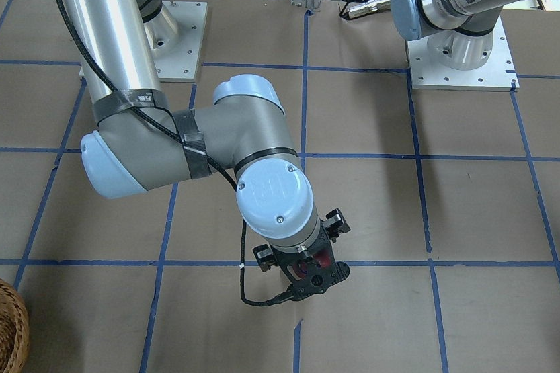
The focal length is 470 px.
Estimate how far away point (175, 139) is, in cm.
50.2
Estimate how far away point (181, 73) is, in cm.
105.1
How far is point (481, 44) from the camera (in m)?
1.062
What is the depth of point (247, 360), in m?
0.767
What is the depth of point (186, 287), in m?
0.826
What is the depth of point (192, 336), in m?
0.781
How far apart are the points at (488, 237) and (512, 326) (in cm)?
17.0
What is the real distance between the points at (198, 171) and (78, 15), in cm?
21.1
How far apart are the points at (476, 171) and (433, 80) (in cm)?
24.9
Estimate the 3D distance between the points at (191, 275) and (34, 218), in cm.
32.2
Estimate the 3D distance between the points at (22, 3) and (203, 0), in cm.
43.7
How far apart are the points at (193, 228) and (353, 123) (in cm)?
40.0
